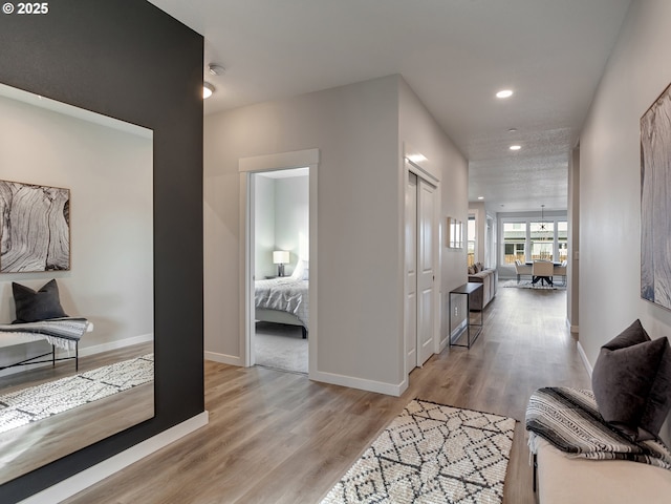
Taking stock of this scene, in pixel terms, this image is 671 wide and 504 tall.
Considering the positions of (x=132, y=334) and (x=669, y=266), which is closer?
(x=669, y=266)

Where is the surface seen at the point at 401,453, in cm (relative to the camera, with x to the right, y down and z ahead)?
(39, 118, 225)

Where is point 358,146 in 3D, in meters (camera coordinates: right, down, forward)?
(0.20, -0.92, 3.32)

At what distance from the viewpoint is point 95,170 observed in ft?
6.53

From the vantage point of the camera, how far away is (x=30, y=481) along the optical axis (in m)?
1.71

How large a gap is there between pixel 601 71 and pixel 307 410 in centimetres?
357

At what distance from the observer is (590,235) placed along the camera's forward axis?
3.72m

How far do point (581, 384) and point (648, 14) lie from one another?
9.59 feet

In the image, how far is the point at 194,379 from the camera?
254 cm

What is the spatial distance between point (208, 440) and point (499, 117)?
416 centimetres

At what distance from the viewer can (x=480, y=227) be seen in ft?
39.3

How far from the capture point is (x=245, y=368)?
3.85m

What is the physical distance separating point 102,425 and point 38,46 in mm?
1880

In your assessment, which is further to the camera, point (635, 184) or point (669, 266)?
point (635, 184)

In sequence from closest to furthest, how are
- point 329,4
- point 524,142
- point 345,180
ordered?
point 329,4 < point 345,180 < point 524,142

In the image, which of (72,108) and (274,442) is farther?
(274,442)

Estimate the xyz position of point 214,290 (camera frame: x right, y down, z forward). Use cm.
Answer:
(-128, 40, 404)

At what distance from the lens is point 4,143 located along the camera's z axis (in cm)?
163

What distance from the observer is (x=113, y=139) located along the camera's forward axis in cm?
207

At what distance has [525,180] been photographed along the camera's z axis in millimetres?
7996

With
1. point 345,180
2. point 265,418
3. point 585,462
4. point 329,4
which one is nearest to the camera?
point 585,462

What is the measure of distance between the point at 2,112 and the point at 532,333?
240 inches

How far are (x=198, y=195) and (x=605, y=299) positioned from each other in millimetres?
3166
